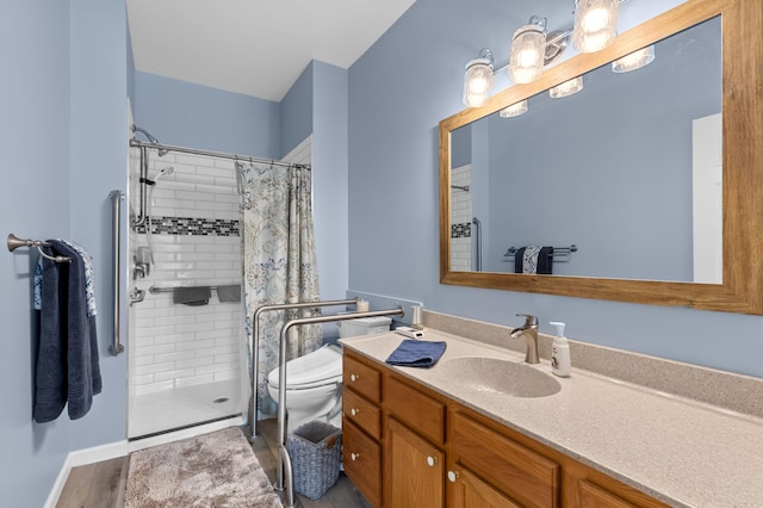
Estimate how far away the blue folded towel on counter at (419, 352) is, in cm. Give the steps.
Edge pixels: (385, 361), (446, 344)
True size ≈ 25.1 cm
Apparent size = √((446 − 385)² + (361 − 344)²) = 63 px
Focal length ≈ 360 px
Depth = focal length × true size / apparent size = 360 × 25.1 / 63 = 143.4 cm
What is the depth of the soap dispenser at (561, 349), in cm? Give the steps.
Edge pixels: (560, 322), (561, 377)
True size ≈ 18.3 cm
Apparent size = √((561 − 560)² + (377 − 322)²) = 55 px
Depth = focal length × true size / apparent size = 360 × 18.3 / 55 = 119.8 cm
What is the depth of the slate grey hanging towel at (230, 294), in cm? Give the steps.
Edge pixels: (216, 293), (241, 293)
True size ≈ 23.1 cm
Apparent size = 241 − 216 = 25 px
Depth = focal length × true size / apparent size = 360 × 23.1 / 25 = 332.6 cm
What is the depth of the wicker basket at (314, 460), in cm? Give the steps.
Edge pixels: (314, 420), (314, 500)
True size ≈ 38.9 cm
Apparent size = 500 − 420 = 80 px
Depth = focal length × true size / apparent size = 360 × 38.9 / 80 = 175.1 cm
